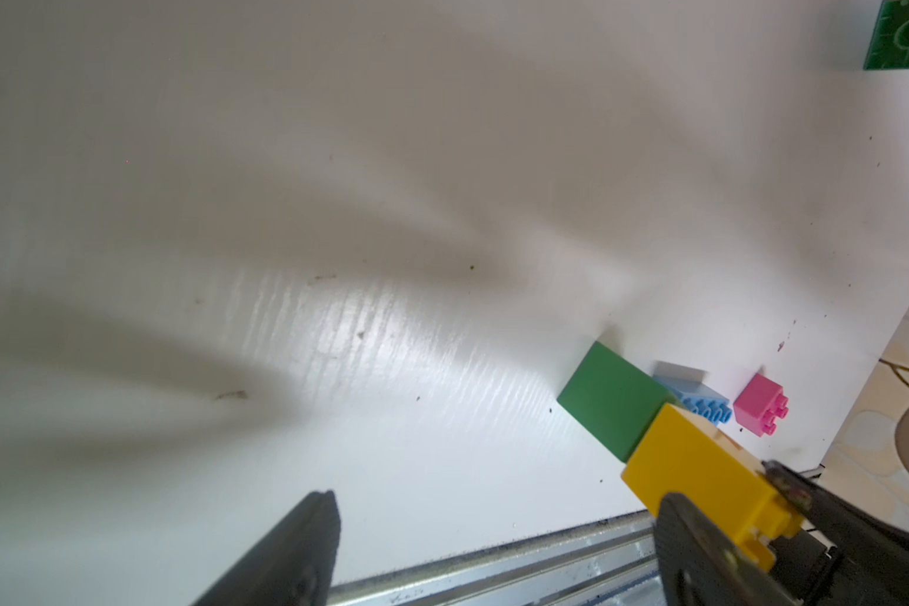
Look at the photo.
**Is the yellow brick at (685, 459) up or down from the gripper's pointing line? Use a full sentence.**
In the gripper's own frame, the vertical direction toward the yellow brick at (685, 459) is down.

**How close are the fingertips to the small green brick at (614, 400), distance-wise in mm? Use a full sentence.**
From the end effector fingertips to the small green brick at (614, 400) it is 82 mm.

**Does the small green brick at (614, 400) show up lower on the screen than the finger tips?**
No.

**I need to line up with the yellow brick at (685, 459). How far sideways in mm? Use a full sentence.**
The arm's lateral step to align the jaws with the yellow brick at (685, 459) is 66 mm to the right.

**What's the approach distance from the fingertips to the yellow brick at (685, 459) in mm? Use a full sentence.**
Moving straight along its axis, the tool tip reaches the level of the yellow brick at (685, 459) after 36 mm.

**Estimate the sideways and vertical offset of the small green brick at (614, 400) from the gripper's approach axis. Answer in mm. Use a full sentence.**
The alignment correction needed for the small green brick at (614, 400) in the gripper's own frame is 48 mm to the right and 22 mm down.

